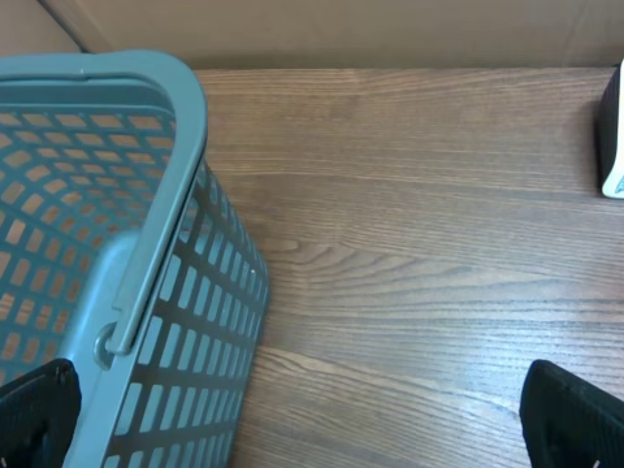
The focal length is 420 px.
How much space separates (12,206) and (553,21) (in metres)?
0.59

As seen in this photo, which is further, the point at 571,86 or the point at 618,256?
the point at 571,86

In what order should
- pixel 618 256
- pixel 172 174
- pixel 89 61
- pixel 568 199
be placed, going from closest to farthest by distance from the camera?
pixel 172 174, pixel 89 61, pixel 618 256, pixel 568 199

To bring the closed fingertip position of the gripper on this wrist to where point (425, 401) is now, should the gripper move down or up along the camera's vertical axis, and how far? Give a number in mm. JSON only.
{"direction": "down", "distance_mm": 123}

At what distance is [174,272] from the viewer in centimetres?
24.3

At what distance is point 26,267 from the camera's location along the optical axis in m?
0.42

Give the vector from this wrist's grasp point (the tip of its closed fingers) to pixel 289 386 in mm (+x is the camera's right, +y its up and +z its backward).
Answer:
(-18, -123, -337)

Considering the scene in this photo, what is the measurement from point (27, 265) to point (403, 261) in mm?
393

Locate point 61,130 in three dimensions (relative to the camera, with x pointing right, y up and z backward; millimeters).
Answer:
(-203, 84, -332)

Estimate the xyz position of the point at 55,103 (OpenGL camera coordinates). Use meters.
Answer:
(-0.187, 0.095, -0.296)

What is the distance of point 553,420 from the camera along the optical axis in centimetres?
8.0

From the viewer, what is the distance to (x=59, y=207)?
1.433 feet

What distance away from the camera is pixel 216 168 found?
562 mm

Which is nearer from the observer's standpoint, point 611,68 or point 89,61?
point 89,61

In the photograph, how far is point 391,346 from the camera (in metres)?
0.42

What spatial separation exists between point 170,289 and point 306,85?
419mm

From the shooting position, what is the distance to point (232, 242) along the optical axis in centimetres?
32.5

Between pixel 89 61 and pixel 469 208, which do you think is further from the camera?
pixel 469 208

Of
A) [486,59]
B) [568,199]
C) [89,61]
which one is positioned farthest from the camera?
[486,59]

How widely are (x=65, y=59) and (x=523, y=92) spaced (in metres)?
0.47

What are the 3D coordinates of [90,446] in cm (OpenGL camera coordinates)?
(-9.8, -9.4, -18.1)

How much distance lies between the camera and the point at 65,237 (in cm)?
45.7

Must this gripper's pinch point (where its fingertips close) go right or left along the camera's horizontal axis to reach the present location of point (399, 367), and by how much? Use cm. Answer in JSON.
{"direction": "right", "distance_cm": 9.0}

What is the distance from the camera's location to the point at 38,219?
425 millimetres

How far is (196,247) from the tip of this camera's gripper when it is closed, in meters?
0.18

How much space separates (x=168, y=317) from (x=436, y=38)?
45.5 cm

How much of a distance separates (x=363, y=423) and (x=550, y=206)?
288 millimetres
